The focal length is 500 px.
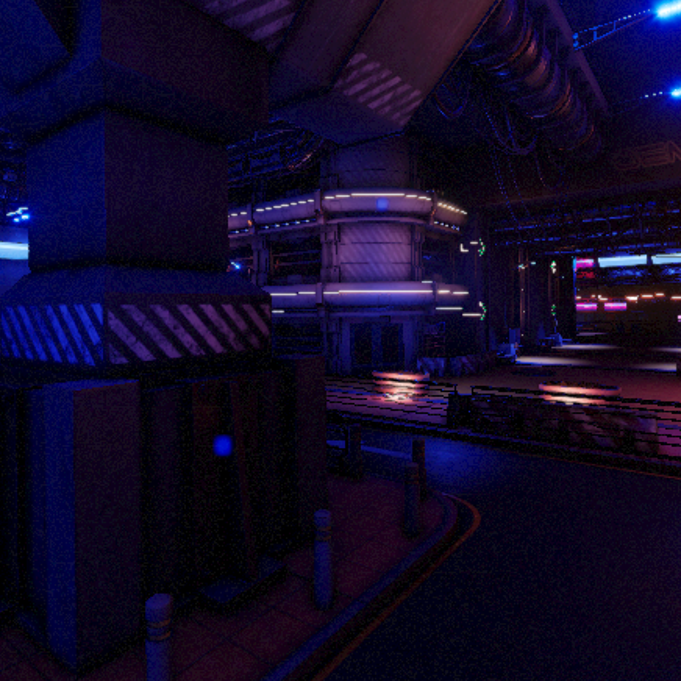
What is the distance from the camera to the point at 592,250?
38447mm

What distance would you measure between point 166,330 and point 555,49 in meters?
16.3

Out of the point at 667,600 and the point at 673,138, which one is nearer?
the point at 667,600

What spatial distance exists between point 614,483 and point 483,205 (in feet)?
70.3

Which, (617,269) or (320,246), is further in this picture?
(617,269)

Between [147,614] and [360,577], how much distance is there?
3.20 m

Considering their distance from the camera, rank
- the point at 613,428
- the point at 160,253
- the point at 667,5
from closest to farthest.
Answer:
the point at 160,253
the point at 613,428
the point at 667,5

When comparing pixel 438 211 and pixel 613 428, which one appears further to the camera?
pixel 438 211

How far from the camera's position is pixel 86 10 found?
534 centimetres

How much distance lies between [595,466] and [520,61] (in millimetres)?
11485

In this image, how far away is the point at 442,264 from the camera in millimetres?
29677

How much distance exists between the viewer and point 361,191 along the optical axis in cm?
2392

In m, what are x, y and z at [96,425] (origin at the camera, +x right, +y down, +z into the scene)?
(-2.42, 0.82, 4.86)

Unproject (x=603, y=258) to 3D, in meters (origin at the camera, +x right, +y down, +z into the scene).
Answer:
(29.37, -9.52, 57.40)

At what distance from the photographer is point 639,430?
479 inches

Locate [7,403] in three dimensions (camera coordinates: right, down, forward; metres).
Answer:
(-3.83, 0.70, 5.58)

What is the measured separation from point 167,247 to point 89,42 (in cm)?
250

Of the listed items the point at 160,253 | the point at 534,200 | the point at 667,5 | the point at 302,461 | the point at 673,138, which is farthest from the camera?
the point at 534,200

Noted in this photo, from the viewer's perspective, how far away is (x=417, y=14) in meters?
8.70

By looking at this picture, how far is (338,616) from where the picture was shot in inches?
229

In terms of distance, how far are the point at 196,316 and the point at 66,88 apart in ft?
10.6

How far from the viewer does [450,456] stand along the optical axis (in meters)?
12.5

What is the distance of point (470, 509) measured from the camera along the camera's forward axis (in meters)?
9.28
